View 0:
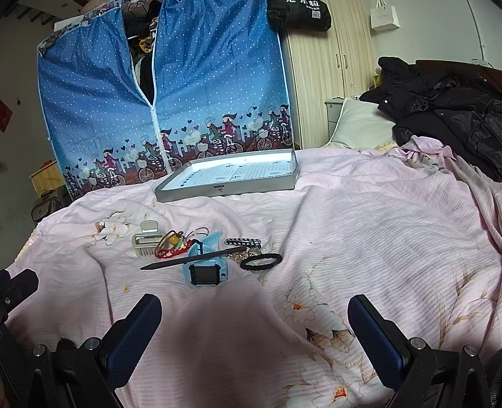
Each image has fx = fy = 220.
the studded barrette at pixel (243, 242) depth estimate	13.1 inches
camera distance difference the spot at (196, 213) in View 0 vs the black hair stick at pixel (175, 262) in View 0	6.9 inches
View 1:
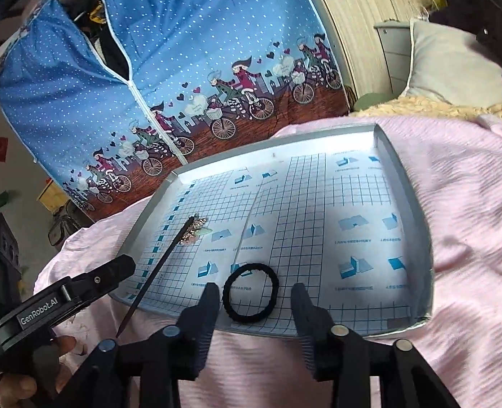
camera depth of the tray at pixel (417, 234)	5.1 inches
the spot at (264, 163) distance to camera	12.9 inches
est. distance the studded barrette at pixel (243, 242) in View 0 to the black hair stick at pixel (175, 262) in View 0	4.3 inches
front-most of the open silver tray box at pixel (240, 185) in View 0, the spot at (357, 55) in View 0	the open silver tray box at pixel (240, 185) in View 0
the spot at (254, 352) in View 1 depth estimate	5.7 inches
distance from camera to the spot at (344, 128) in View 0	35.5 inches
